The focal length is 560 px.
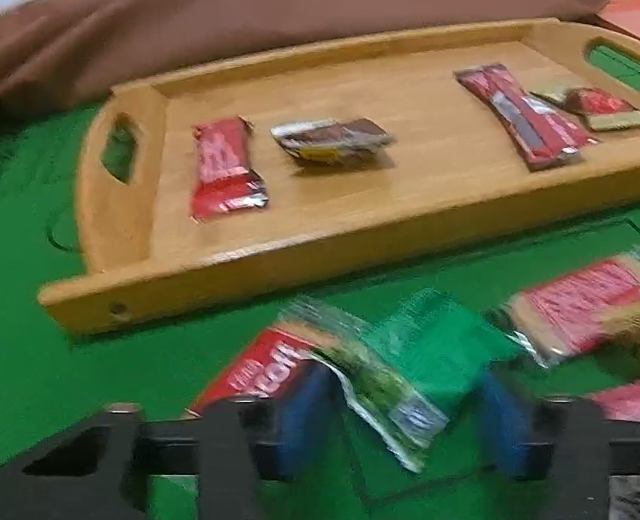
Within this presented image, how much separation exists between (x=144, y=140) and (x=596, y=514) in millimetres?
331

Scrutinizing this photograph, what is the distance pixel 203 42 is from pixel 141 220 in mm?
248

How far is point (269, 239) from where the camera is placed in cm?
21.8

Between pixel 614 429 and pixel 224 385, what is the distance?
0.133 m

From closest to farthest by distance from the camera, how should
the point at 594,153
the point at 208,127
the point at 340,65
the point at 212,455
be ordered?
the point at 212,455, the point at 594,153, the point at 208,127, the point at 340,65

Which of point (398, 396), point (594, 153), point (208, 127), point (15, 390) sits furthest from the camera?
point (208, 127)

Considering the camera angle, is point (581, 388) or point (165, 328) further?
point (165, 328)

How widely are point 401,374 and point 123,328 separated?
0.427ft

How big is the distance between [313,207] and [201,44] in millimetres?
264

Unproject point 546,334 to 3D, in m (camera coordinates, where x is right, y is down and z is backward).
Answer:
(0.080, 0.027, -0.187)

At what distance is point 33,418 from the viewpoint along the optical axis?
0.197m

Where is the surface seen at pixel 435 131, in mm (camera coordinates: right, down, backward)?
(65, -74, -314)

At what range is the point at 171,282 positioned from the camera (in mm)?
215

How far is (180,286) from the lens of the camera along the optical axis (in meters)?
0.216

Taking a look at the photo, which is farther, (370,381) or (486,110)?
(486,110)

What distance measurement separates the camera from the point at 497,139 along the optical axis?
0.299 meters

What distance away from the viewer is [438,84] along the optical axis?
37.1 cm

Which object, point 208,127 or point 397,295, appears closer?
point 397,295

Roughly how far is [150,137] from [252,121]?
0.067m

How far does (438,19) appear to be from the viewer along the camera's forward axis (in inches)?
18.48

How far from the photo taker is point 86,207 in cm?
24.0

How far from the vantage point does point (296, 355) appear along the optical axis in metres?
0.197

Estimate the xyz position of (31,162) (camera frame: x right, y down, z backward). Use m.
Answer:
(-0.226, -0.072, -0.391)
